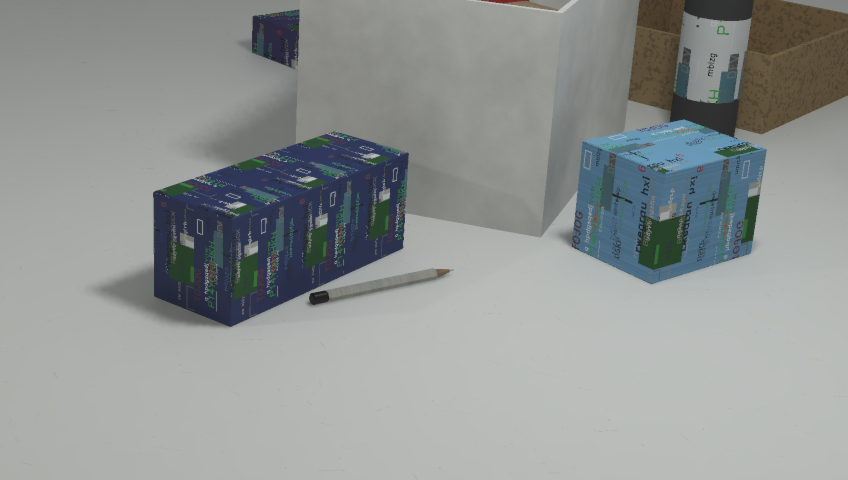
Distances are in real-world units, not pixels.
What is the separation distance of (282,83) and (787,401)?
710mm

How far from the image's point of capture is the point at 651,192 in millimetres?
1012

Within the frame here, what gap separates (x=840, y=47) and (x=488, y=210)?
545mm

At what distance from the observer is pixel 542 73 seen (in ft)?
3.467

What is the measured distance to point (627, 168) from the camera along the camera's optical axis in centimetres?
102.5

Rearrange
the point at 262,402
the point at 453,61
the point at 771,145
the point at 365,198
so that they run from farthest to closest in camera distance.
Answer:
the point at 771,145 > the point at 453,61 > the point at 365,198 > the point at 262,402

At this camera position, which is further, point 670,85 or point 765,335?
point 670,85

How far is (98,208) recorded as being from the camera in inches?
43.36

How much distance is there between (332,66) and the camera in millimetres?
1109

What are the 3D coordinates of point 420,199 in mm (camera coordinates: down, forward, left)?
(-31, 1122, 3)

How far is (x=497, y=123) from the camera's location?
1081 mm

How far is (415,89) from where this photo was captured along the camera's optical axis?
1.093m

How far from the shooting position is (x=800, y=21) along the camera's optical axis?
157.5 centimetres

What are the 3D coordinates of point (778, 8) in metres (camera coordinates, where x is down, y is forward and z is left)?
(-0.249, 1.587, -0.381)

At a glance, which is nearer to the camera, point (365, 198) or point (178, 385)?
point (178, 385)

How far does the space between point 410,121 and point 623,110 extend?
307 mm

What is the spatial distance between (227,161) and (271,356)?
35.9cm
